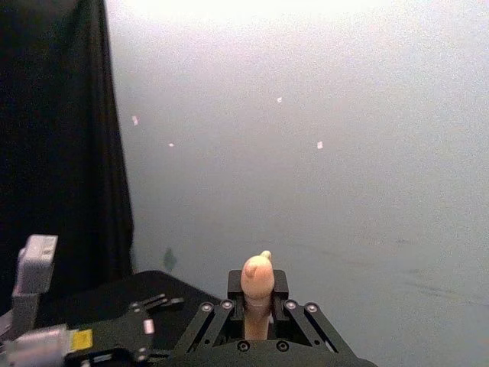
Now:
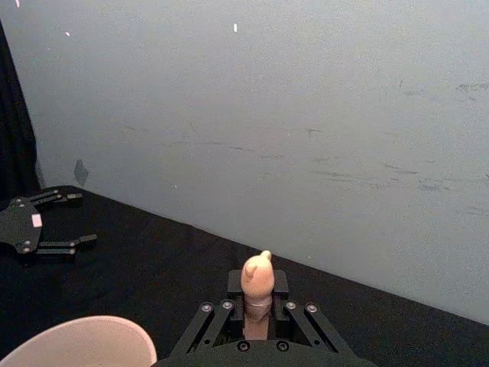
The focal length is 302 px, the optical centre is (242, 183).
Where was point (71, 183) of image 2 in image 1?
[160, 269]
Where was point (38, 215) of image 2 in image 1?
[150, 321]
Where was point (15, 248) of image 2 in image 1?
[132, 355]
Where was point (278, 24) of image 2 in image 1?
[362, 143]
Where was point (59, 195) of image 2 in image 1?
[164, 299]
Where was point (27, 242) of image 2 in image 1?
[142, 349]
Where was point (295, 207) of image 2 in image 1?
[389, 318]
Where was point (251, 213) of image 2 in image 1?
[339, 319]
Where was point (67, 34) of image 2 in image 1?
[171, 145]
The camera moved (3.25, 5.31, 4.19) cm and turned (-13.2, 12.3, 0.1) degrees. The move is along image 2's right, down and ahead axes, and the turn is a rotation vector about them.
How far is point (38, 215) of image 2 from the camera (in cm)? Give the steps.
In image 1: (150, 321)
Lens distortion: small
Corrected for the turn = (150, 321) rotated by (13.2, -12.3, -0.1) degrees = (84, 252)
Parallax in x = 84 − 38 = 46 px
Pixels from centre = 84 − 242 = -158 px
Depth = (focal length × move right − pixels from centre × move ahead) / parallax = (302 × 3.25 − (-158) × 4.19) / 46 = (981.5 − (-662.02)) / 46 = 1643.52 / 46 = 35.7 cm
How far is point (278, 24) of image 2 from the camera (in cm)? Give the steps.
In image 1: (362, 143)
Lens distortion: small
Corrected for the turn = (362, 143) rotated by (13.2, -12.3, -0.1) degrees = (296, 73)
Parallax in y = 73 − 24 = 49 px
Pixels from centre = 73 − 183 = -110 px
Depth = (focal length × move down − pixels from centre × move ahead) / parallax = (302 × 5.31 − (-110) × 4.19) / 49 = (1603.62 − (-460.9)) / 49 = 2064.52 / 49 = 42.1 cm
